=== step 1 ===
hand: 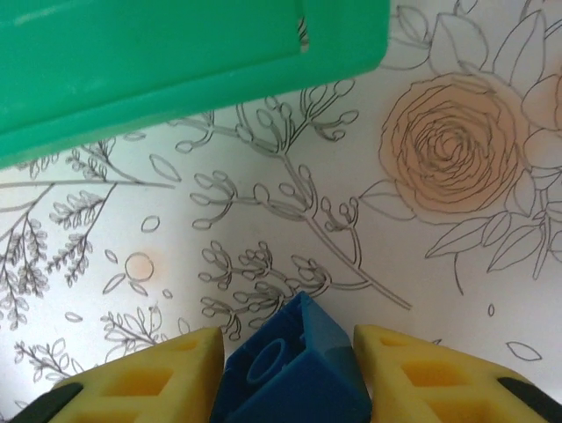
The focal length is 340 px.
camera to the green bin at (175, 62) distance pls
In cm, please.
6.2
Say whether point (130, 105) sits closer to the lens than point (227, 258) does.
yes
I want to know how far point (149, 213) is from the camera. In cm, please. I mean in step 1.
10.2
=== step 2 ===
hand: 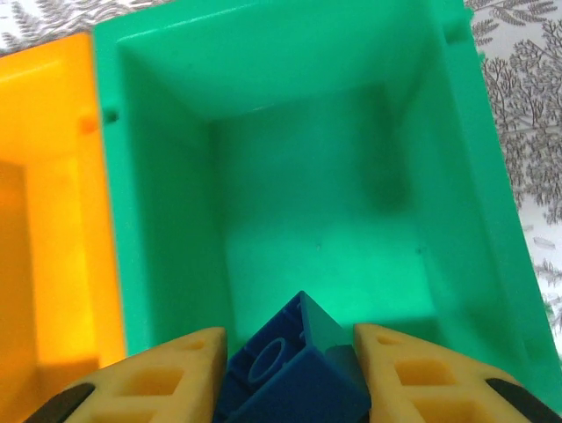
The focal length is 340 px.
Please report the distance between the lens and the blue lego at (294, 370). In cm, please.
6.8
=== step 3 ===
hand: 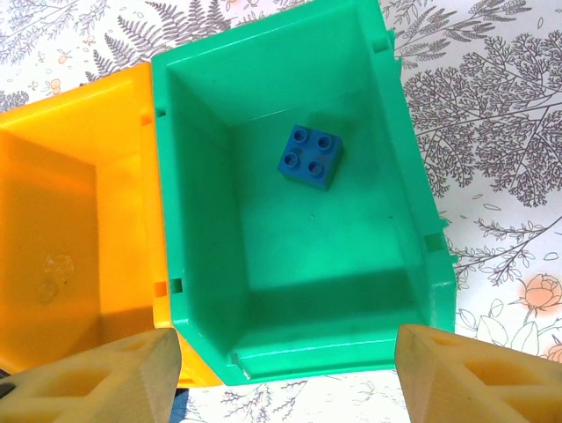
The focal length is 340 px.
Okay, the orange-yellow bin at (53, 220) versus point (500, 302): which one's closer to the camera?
point (500, 302)
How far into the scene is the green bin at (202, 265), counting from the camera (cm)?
17.0
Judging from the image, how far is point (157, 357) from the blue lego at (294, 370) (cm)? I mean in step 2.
3.0
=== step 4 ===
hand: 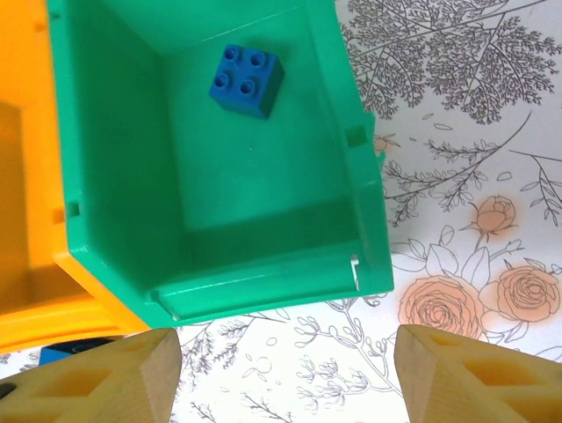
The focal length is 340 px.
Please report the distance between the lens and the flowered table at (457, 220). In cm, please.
17.3
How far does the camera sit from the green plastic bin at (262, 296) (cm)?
15.6
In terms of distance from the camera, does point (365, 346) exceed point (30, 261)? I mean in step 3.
no
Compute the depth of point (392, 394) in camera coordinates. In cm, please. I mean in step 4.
17.2
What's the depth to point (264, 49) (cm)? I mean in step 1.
6.2
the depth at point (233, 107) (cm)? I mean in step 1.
9.8
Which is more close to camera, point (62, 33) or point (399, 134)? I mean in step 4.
point (62, 33)
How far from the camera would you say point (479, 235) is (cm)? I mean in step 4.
17.0
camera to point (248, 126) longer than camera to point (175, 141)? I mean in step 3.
yes
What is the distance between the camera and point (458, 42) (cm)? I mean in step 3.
21.9
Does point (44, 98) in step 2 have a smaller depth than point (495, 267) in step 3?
yes
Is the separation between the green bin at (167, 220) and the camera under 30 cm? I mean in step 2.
yes
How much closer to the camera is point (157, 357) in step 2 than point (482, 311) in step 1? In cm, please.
2.3
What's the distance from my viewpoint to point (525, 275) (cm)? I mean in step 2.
9.0
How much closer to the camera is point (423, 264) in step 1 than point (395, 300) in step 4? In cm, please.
8.0
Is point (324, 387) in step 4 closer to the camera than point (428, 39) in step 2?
no
